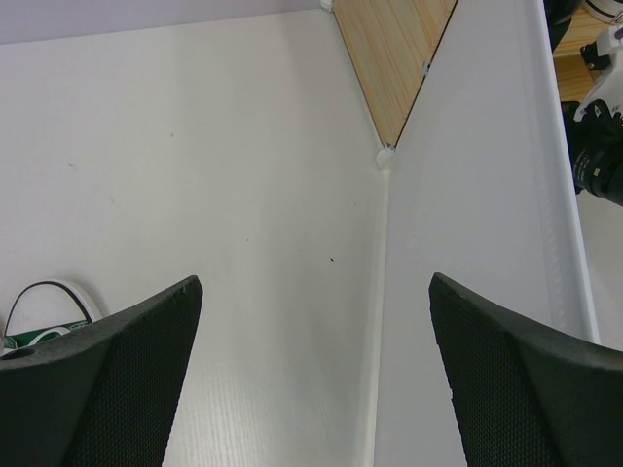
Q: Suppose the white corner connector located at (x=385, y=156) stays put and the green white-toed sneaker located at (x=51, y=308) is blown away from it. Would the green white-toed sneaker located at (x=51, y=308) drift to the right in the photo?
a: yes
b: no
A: b
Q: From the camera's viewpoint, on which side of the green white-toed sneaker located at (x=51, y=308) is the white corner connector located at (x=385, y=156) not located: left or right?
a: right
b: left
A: b
